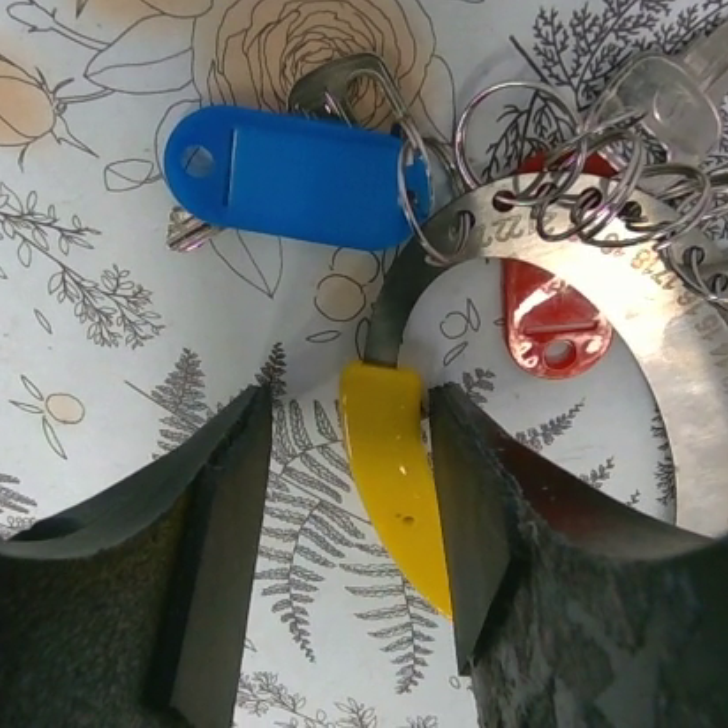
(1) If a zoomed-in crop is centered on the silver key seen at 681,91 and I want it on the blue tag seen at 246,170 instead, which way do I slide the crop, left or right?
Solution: Left
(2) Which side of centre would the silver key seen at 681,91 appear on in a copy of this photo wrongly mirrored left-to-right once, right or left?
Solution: Left
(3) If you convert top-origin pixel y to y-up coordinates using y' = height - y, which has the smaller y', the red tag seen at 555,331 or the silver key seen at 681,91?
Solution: The red tag
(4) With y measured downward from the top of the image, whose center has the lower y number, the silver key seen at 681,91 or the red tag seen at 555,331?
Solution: The silver key
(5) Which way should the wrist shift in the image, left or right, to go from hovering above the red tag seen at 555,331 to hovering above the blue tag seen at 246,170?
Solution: Left
